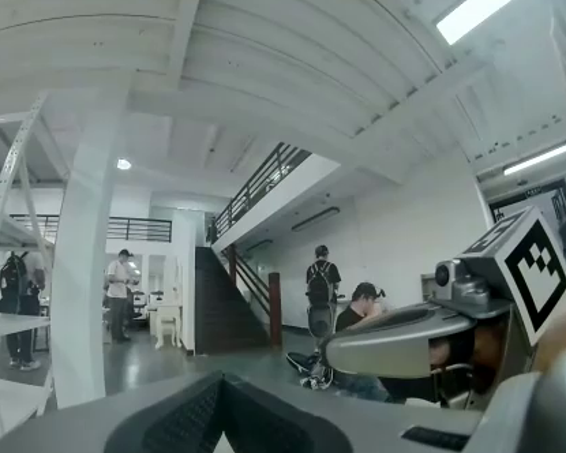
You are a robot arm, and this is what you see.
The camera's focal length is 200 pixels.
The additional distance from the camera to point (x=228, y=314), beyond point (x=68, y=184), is 290 centimetres.
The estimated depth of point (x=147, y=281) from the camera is 514 centimetres.
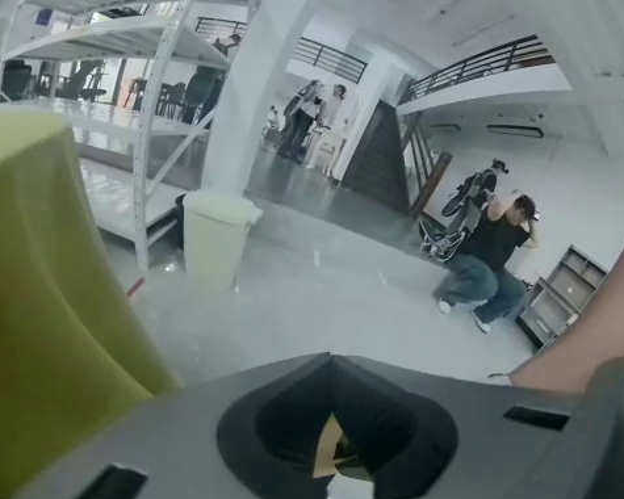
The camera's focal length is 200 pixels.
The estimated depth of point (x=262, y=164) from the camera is 222 centimetres.
